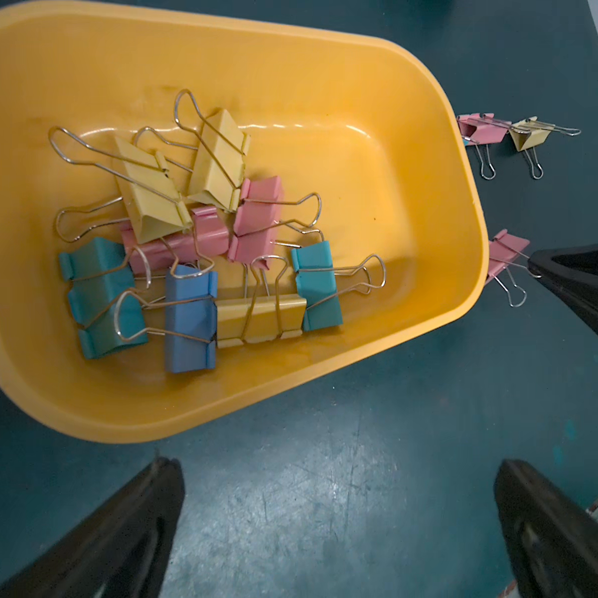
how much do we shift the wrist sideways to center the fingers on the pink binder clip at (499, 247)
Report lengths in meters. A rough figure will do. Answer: right 0.13 m
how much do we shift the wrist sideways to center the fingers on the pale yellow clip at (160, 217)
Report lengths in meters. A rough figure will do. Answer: left 0.09 m
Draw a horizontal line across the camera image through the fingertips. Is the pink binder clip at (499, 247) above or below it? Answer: above
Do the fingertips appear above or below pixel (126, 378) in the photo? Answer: below
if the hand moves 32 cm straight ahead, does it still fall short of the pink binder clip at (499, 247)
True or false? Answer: false
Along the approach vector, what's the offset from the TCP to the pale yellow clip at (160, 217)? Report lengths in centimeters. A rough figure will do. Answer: approx. 10 cm
